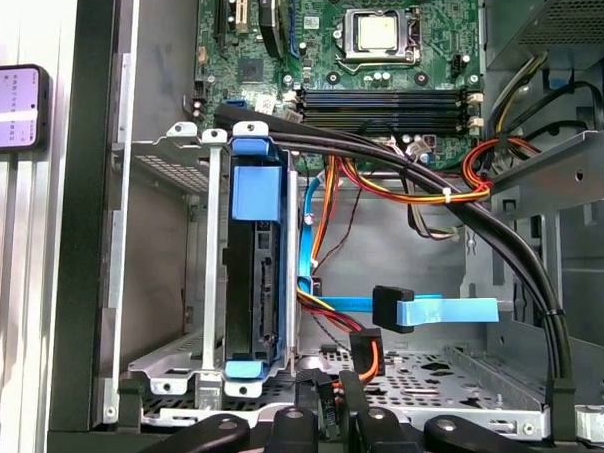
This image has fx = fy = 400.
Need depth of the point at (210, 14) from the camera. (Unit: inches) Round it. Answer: Around 14 inches.
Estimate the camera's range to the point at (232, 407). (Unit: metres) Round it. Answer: Around 0.18 metres.
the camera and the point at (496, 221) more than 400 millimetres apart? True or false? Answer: False.
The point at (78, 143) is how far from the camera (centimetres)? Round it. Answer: Around 18 centimetres.
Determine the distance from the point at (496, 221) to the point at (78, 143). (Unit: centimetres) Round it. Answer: Around 22 centimetres.
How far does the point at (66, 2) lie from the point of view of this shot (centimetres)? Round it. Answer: Around 38 centimetres.
